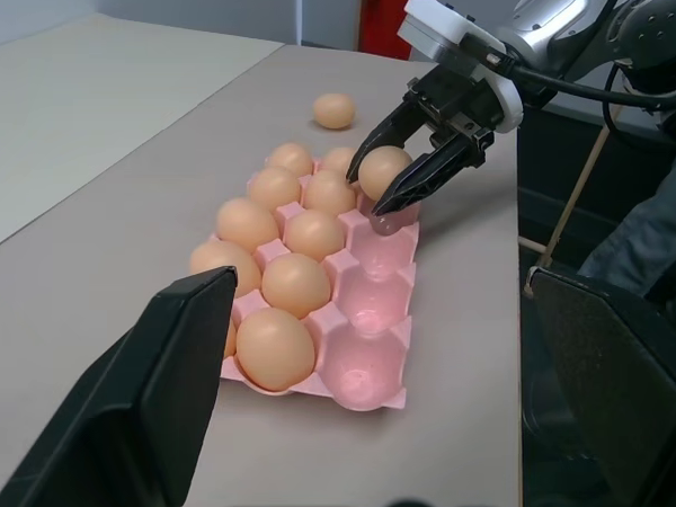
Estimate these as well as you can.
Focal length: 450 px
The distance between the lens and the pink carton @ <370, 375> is 9.9in.
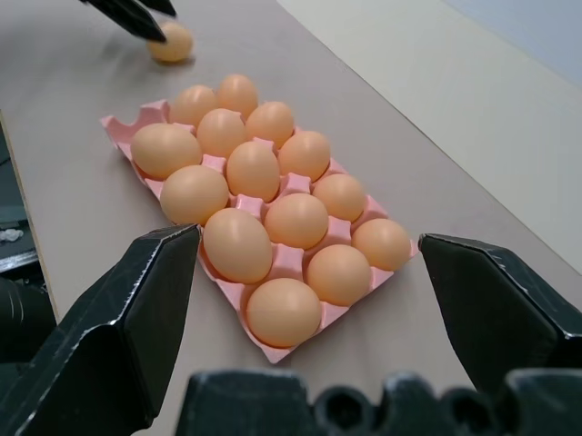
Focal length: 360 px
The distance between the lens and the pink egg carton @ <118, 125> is 11.4in.
